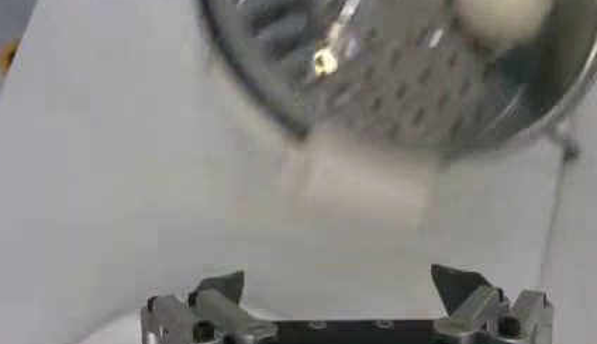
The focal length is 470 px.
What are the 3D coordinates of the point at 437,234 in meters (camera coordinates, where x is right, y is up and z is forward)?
(0.152, -0.068, 0.499)

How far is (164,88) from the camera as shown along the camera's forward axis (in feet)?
1.470

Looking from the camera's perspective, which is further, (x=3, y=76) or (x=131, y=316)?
(x=3, y=76)

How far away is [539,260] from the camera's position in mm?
527

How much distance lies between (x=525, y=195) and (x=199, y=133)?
1.231ft

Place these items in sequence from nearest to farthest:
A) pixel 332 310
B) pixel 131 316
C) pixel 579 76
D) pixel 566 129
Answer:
pixel 579 76 < pixel 131 316 < pixel 332 310 < pixel 566 129

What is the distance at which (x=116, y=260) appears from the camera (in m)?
0.424

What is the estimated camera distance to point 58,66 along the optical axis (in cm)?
42.8

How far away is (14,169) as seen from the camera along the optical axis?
0.413 m

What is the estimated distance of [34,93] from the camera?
422 millimetres

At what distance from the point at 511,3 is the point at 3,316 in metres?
0.486

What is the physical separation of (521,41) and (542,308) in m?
0.257

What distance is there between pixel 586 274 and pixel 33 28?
62.4cm

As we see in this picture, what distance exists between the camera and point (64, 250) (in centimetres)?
41.6

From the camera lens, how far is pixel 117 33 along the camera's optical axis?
443 mm

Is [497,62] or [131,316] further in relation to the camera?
[131,316]

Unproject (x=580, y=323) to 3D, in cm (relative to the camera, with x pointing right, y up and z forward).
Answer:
(31.0, -16.6, 49.2)

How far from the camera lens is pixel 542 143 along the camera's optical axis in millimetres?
542

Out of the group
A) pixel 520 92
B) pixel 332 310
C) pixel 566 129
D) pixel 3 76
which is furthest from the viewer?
pixel 3 76

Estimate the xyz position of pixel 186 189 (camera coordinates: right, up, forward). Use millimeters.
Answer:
(-105, -17, 444)

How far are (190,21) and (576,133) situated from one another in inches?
18.12

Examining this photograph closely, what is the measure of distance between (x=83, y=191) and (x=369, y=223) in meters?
0.275

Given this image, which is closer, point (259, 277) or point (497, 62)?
point (497, 62)
